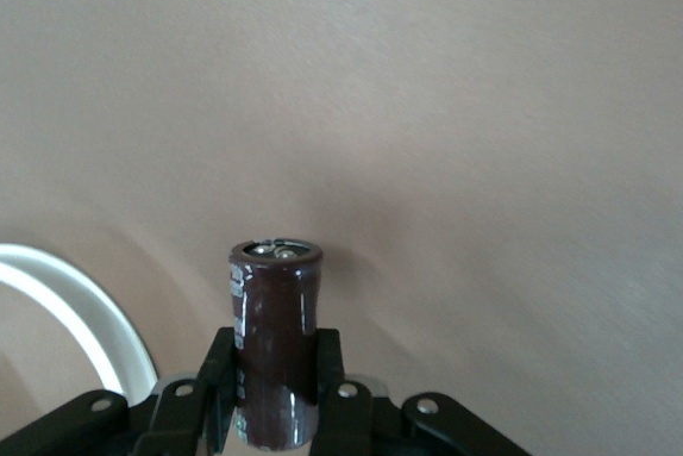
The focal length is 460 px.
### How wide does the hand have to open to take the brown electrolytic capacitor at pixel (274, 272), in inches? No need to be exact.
approximately 1 inch

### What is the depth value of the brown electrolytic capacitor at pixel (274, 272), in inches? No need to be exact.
approximately 5 inches

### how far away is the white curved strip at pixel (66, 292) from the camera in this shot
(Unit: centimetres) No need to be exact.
approximately 20 centimetres

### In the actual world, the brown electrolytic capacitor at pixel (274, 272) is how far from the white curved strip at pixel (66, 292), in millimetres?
approximately 123 millimetres

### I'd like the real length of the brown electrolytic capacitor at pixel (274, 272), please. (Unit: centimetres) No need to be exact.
approximately 6 centimetres

